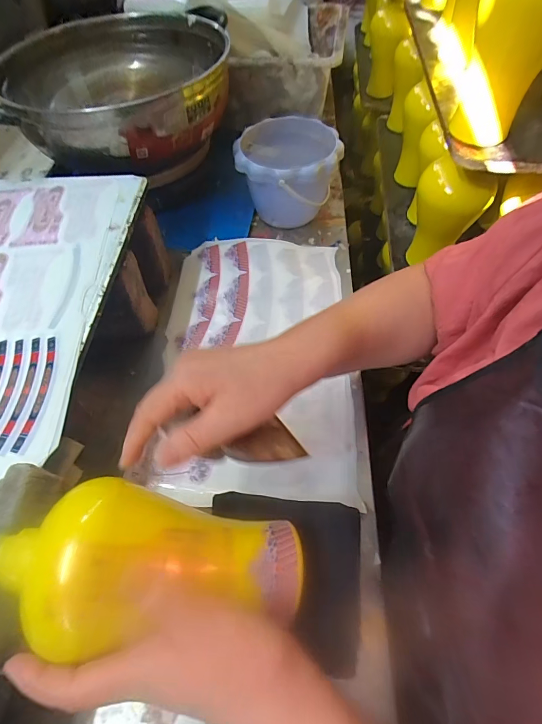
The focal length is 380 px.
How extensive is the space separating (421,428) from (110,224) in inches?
15.21

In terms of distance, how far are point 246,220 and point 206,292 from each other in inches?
9.23

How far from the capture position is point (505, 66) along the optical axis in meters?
0.39

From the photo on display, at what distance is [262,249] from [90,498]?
17.54 inches

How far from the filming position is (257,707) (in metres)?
0.19

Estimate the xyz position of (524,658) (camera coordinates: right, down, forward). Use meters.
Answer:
(0.127, 0.148, 0.188)

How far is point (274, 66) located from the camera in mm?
692

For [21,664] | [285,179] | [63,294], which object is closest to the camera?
[21,664]

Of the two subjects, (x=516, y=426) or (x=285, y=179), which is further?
(x=285, y=179)

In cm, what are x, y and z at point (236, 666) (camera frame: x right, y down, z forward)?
(-1.8, 15.9, 19.6)

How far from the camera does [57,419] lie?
1.026ft

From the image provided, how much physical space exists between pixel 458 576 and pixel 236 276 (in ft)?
1.48

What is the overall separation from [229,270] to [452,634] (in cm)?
48.5

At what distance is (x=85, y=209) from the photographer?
0.45 m

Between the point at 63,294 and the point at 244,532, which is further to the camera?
the point at 63,294

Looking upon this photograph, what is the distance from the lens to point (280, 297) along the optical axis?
0.54m

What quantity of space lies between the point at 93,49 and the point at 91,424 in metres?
0.65

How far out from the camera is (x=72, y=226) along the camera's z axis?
1.411 feet

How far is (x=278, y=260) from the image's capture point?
1.891 feet

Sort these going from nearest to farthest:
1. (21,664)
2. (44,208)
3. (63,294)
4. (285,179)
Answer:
(21,664)
(63,294)
(44,208)
(285,179)

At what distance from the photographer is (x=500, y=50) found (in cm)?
38.2

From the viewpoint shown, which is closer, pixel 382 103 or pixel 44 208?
pixel 44 208

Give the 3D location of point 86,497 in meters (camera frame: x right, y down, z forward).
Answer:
(-0.123, 0.090, 0.250)
